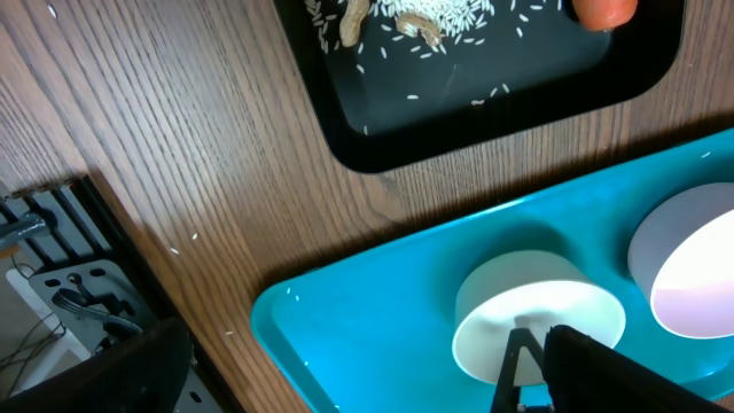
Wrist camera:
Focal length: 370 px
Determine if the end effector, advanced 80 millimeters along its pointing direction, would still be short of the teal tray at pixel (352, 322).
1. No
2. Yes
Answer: 2
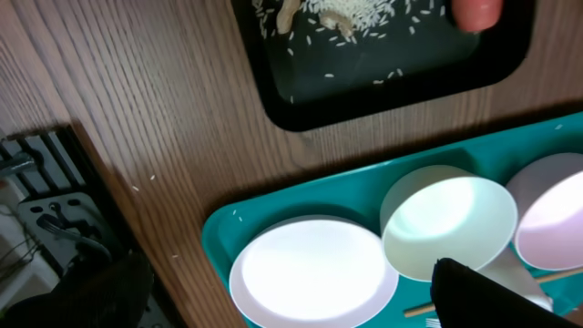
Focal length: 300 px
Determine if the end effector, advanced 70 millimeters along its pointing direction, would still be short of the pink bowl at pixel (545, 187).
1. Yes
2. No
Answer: 1
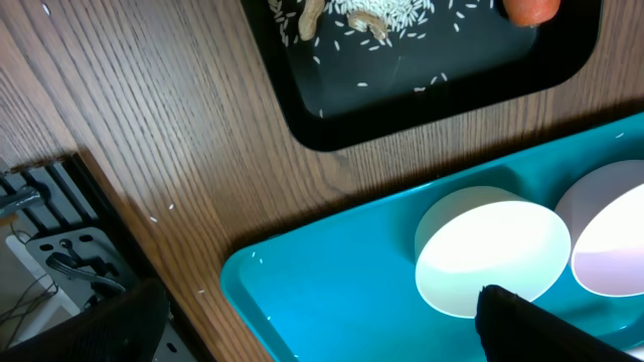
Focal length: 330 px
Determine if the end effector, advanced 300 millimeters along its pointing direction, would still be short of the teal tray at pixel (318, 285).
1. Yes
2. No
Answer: 2
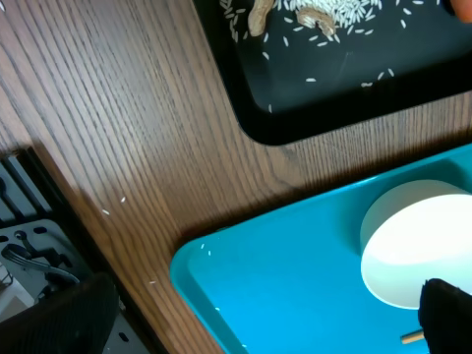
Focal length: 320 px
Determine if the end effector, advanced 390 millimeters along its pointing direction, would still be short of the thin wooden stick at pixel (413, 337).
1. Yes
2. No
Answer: 2
